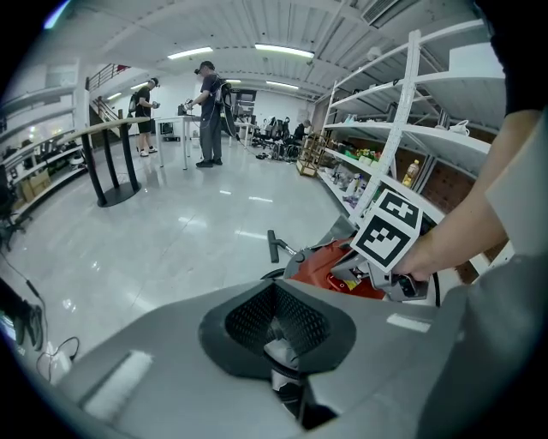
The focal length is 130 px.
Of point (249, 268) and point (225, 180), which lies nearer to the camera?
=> Should be point (249, 268).
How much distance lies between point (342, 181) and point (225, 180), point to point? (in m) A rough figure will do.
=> It's about 1.7 metres.
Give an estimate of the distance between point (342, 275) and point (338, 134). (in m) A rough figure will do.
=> 3.5 metres or so.
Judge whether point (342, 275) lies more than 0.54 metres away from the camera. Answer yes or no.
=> No.
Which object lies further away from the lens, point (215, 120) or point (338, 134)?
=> Point (338, 134), it's more distant.
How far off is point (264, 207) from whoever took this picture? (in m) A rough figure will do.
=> Its depth is about 1.2 metres.
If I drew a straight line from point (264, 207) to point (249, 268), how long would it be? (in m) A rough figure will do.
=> They're about 0.6 metres apart.
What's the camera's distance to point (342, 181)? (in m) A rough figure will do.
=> Maybe 1.8 metres.
